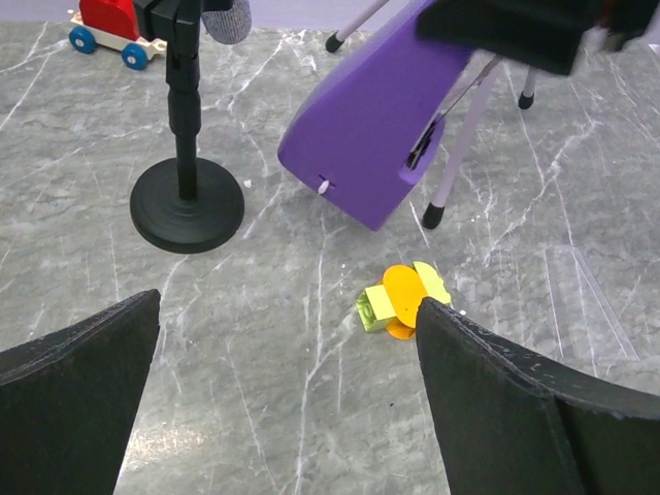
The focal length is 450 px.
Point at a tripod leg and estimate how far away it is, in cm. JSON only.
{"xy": [434, 211], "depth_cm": 47.5}
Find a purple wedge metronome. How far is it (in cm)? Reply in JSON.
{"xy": [358, 143], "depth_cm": 33.0}
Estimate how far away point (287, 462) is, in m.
0.347
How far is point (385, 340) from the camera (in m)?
0.414
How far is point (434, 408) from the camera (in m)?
0.128
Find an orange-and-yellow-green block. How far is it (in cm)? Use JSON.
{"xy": [388, 301], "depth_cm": 40.0}
